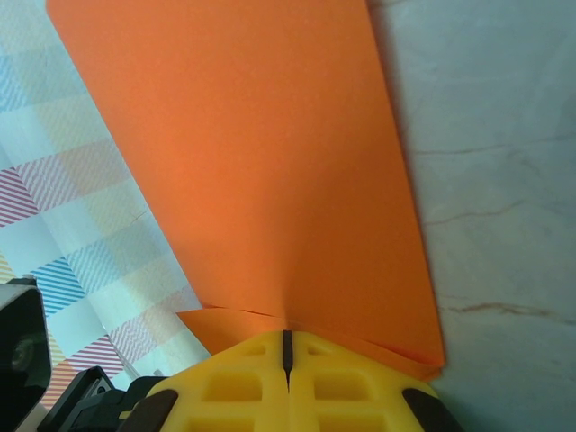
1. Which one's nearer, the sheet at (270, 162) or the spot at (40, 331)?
the sheet at (270, 162)
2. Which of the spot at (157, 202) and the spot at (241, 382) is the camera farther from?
the spot at (157, 202)
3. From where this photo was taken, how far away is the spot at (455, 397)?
0.060 m
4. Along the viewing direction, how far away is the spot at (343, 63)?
0.048 m
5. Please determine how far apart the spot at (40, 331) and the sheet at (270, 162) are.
0.112 m
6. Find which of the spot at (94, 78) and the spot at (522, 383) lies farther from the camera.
the spot at (94, 78)
